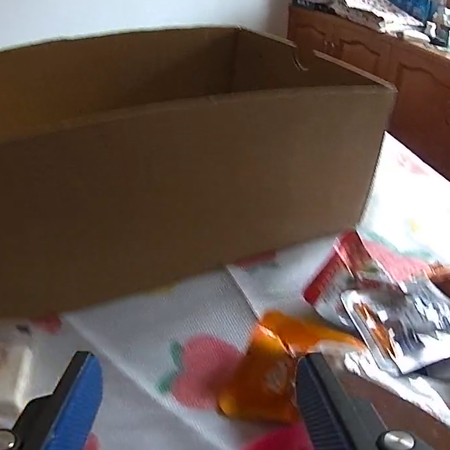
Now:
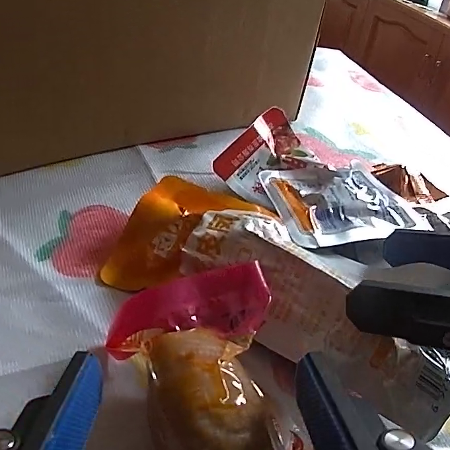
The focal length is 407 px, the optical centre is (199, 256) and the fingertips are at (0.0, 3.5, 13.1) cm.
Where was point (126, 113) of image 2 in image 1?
[215, 240]
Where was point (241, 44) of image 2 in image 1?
[320, 171]
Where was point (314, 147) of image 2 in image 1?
[379, 255]
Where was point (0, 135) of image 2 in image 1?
[104, 269]
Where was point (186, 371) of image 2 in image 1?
out of view
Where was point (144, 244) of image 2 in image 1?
[257, 379]
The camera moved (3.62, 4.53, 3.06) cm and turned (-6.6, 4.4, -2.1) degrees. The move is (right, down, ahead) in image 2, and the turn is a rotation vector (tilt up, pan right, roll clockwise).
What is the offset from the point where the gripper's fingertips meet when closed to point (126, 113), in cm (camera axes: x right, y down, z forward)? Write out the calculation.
In image 1: (215, 240)
Lens distortion: too large to triangulate
Estimated depth ≈ 22.6 cm
Right of the camera ≈ -4.3 cm
Down from the camera ≈ -8.4 cm
Offset = (right, down, depth) - fingertips = (-4.3, -8.4, 22.6) - (0.0, 3.5, 13.1) = (-4.3, -11.9, 9.5) cm
Between the fingers? no
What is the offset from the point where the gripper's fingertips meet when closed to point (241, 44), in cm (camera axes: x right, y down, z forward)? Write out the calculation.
In image 1: (320, 171)
Lens distortion: too large to triangulate
Estimated depth ≈ 22.3 cm
Right of the camera ≈ 2.5 cm
Down from the camera ≈ -12.9 cm
Offset = (right, down, depth) - fingertips = (2.5, -12.9, 22.3) - (0.0, 3.5, 13.1) = (2.5, -16.4, 9.2) cm
Between the fingers? no
